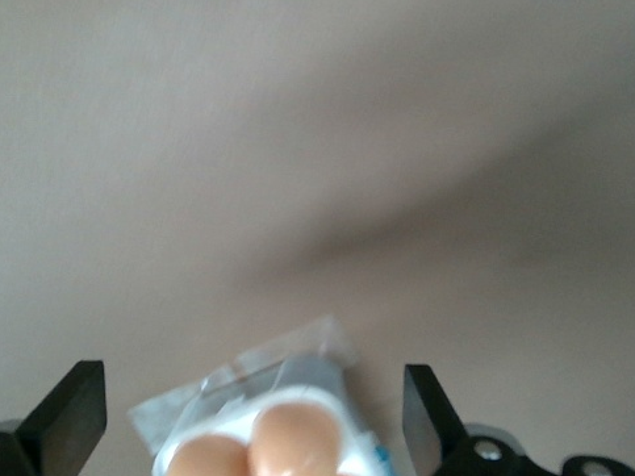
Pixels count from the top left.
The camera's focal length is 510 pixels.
Question: How far are the tips of the gripper jaws from the egg at pixel (296, 438)?
a) 1.4 in
b) 2.9 in
c) 0.7 in
d) 5.9 in
Answer: b)

